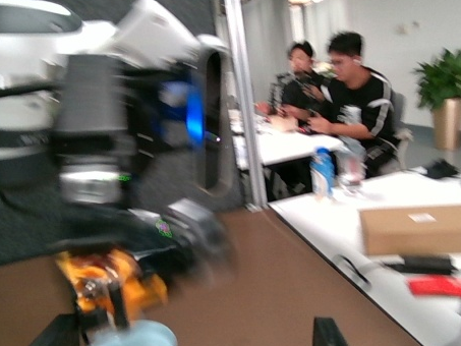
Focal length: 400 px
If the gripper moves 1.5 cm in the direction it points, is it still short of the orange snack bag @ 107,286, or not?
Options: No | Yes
Yes
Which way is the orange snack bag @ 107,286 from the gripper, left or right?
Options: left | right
left
